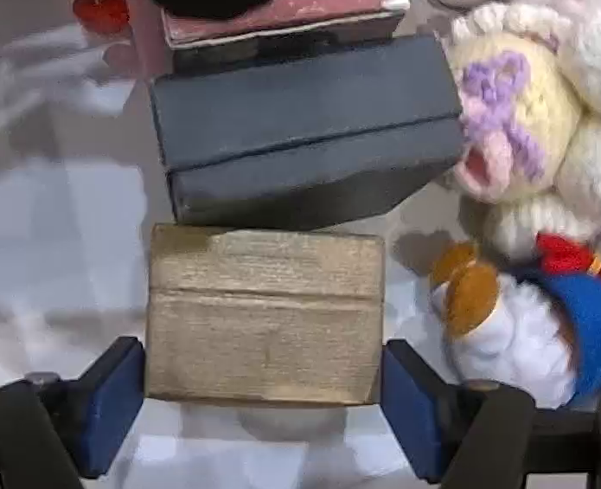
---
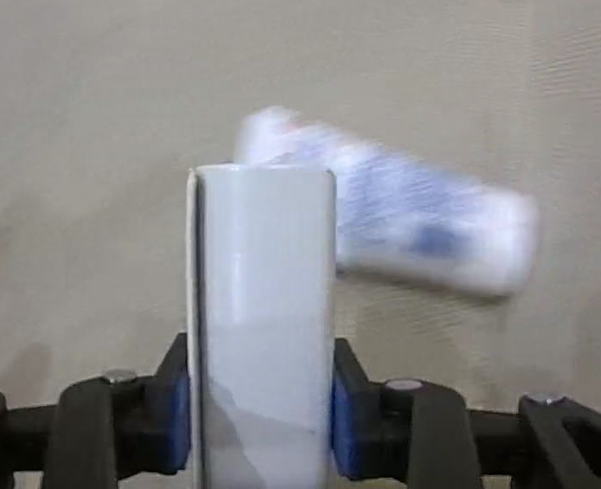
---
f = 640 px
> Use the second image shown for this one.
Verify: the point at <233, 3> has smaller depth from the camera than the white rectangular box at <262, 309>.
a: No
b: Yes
a
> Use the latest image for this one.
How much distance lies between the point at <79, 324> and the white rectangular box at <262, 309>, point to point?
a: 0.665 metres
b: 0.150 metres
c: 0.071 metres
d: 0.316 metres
b
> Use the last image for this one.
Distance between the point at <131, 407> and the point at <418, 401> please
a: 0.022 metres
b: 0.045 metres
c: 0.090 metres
b
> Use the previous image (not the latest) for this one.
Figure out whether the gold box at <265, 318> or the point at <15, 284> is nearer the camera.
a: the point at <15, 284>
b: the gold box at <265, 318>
b
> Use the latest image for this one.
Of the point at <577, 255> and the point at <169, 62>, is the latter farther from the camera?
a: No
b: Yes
b
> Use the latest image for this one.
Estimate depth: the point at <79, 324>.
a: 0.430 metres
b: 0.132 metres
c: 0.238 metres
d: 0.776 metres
c
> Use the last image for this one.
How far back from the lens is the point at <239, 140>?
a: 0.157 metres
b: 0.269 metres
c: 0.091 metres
b
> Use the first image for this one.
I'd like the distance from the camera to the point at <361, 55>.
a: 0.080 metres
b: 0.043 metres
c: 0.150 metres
c
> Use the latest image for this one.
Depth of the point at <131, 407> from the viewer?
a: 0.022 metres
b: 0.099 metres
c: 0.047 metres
b
